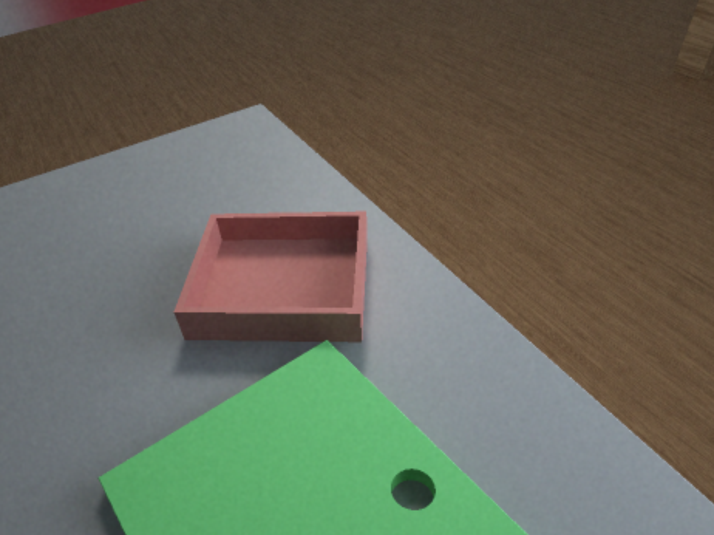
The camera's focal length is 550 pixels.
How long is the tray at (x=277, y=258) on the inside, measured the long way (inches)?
4.2
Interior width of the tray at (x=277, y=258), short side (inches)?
3.7
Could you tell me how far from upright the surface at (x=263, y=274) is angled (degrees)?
90
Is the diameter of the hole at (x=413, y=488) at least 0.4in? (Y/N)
Y.
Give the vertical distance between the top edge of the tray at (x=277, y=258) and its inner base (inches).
0.8
